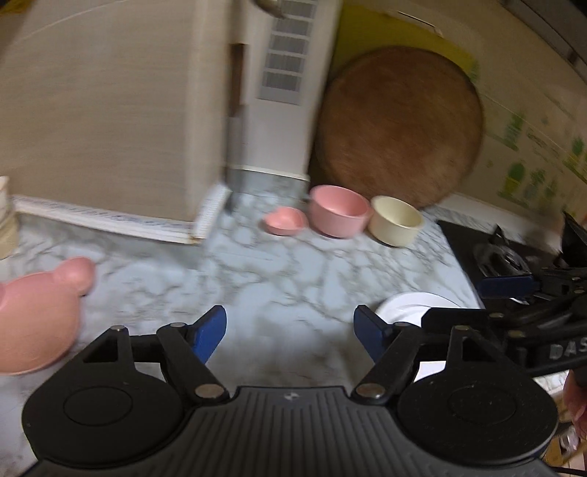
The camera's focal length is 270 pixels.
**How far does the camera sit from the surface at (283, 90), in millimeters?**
Maybe 446 millimeters.

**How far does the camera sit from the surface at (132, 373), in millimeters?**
Maybe 60 millimeters.

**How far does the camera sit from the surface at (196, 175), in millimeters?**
Maybe 326 millimeters.

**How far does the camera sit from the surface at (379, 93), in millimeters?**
Maybe 422 millimeters.

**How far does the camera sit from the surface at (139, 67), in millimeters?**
Maybe 216 millimeters.

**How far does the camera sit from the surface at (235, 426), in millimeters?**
Maybe 48 millimeters.

